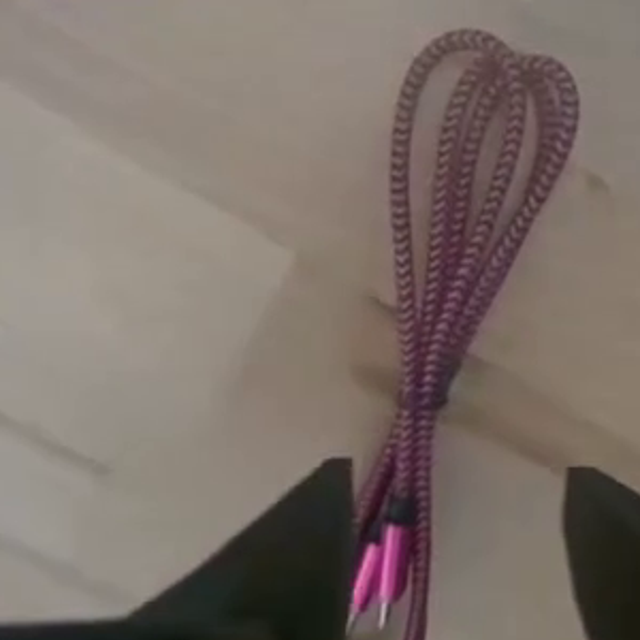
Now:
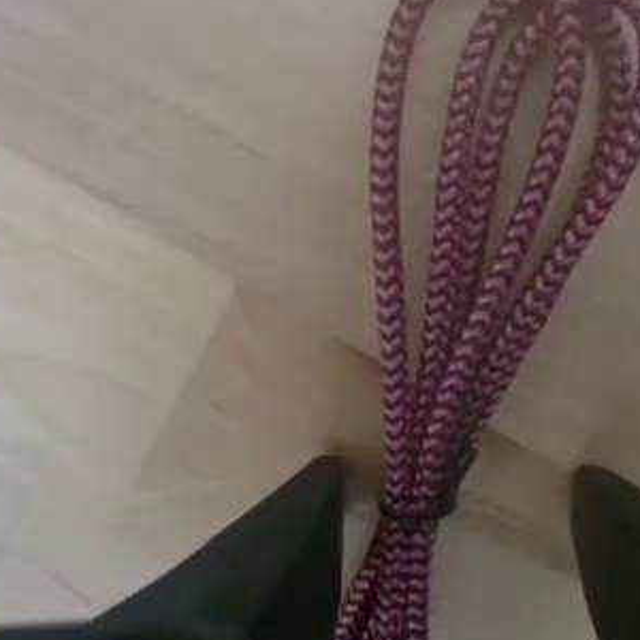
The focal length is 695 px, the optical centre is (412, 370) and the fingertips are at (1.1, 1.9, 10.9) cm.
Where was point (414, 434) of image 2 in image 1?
[420, 351]
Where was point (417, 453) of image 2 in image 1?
[422, 364]
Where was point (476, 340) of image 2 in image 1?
[461, 287]
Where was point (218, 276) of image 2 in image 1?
[282, 246]
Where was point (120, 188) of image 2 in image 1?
[205, 185]
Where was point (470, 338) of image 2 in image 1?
[457, 286]
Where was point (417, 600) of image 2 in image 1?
[423, 465]
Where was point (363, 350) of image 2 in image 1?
[384, 301]
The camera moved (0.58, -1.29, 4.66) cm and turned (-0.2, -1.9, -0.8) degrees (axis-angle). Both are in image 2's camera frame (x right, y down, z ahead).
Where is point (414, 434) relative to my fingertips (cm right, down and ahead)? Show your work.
Same point in image 1: (420, 351)
Lens distortion: small
Without the rotation = (420, 351) rotated by (0.2, 1.9, 0.8) degrees = (443, 349)
Disparity in y = 349 − 434 = -85 px
Pixels from centre = 349 − 370 = -21 px
Depth = (focal length × move down − pixels from centre × move ahead) / disparity = (695 × (-1.29) − (-21) × 4.66) / (-85) = (-896.55 − (-97.86)) / (-85) = -798.69 / (-85) = 9.4 cm
Right of the camera = (x − centre x) × depth / focal length = (414 − 412) × 9.4 / 695 = 0.0 cm
Down from the camera = (y − centre y) × depth / focal length = (434 − 370) × 9.4 / 695 = 0.9 cm
From the fingertips = (right, down, depth) − fingertips = (0.0, 0.9, 9.4) − (1.1, 1.9, 10.9) = (-1.1, -1.0, -1.5) cm
If I closed now, would that point be between the fingertips? maybe
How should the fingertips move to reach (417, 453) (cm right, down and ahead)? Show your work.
Same point in image 1: (422, 364)
Lens distortion: small
Without the rotation = (422, 364) rotated by (0.2, 1.9, 0.8) degrees = (445, 362)
Disparity in y = 362 − 453 = -91 px
Pixels from centre = 362 − 370 = -8 px
Depth = (focal length × move down − pixels from centre × move ahead) / disparity = (695 × (-1.29) − (-8) × 4.66) / (-91) = (-896.55 − (-37.28)) / (-91) = -859.27 / (-91) = 9.4 cm
Right of the camera = (x − centre x) × depth / focal length = (417 − 412) × 9.4 / 695 = 0.1 cm
Down from the camera = (y − centre y) × depth / focal length = (453 − 370) × 9.4 / 695 = 1.1 cm
From the fingertips = (right, down, depth) − fingertips = (0.1, 1.1, 9.4) − (1.1, 1.9, 10.9) = (-1.0, -0.8, -1.5) cm
If I closed now, would that point be between the fingertips? maybe
